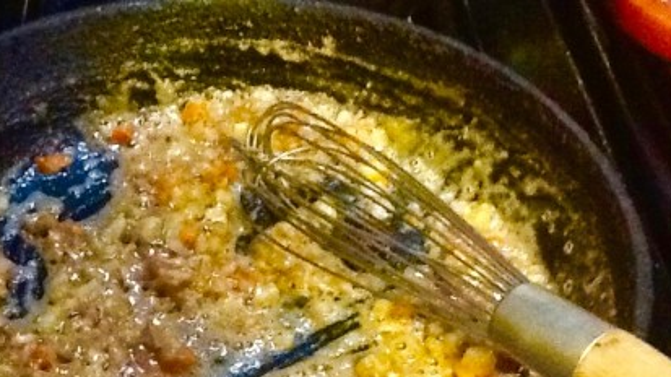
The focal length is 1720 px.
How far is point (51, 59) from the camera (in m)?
0.65
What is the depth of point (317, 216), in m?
0.62
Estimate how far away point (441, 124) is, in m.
0.64
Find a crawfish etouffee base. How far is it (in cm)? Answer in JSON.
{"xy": [184, 366], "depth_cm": 58.3}
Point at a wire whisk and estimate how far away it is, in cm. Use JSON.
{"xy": [376, 216], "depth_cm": 62.1}
